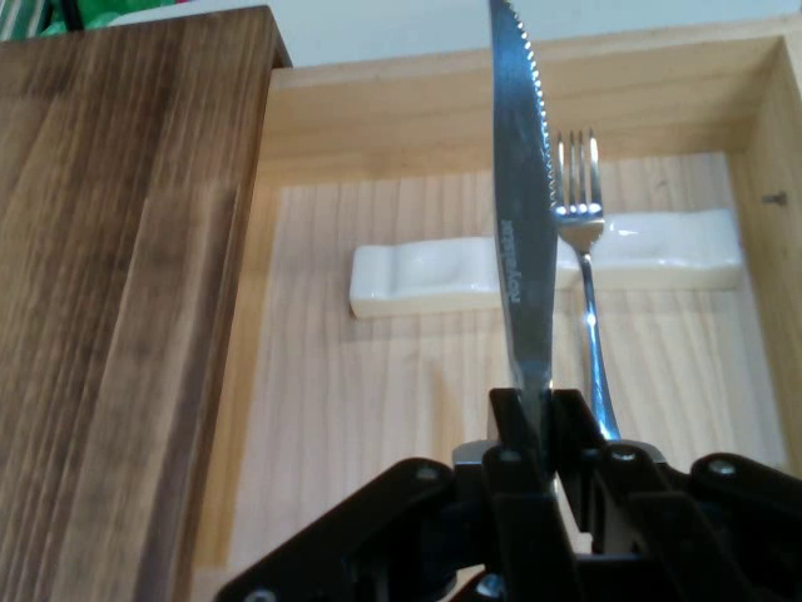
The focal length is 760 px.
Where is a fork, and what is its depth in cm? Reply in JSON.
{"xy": [578, 213], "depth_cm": 43.7}
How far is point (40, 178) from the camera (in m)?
0.409
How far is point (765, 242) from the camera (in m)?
0.417
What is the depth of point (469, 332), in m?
0.441
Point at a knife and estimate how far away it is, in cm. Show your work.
Location: (521, 157)
Edge pixels: (496, 234), (555, 231)
Apparent size = √((555 − 496)² + (234 − 231)²) = 59 px
Physical size ≈ 1.3 cm
Depth = focal length × physical size ÷ apparent size = 760 × 1.3 ÷ 59 = 16.7 cm
